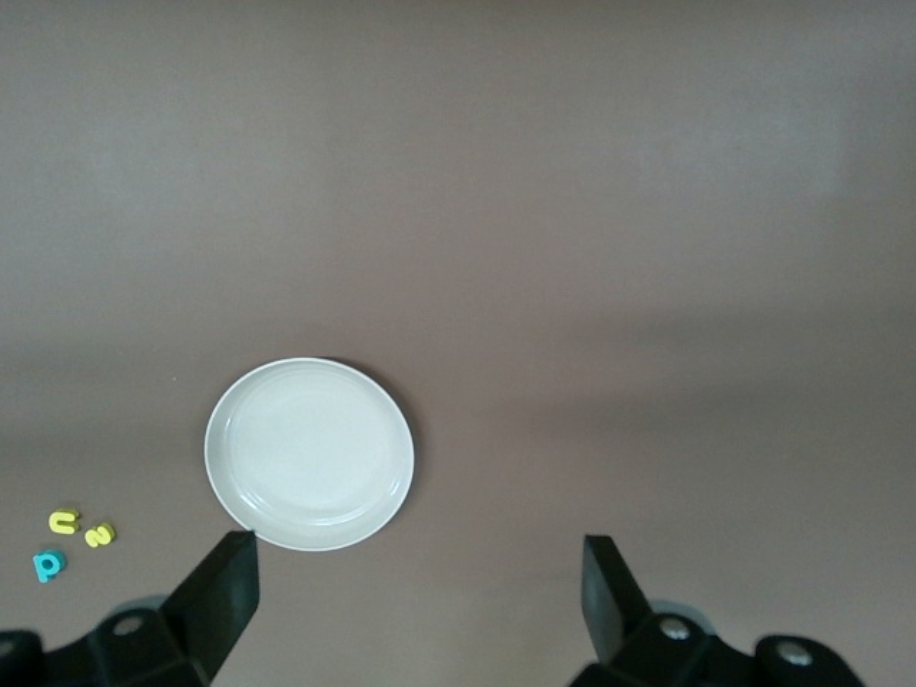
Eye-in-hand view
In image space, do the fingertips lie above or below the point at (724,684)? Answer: above
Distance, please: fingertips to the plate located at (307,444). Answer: 41.2 centimeters
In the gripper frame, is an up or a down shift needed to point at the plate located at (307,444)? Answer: down
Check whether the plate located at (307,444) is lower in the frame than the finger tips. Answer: no
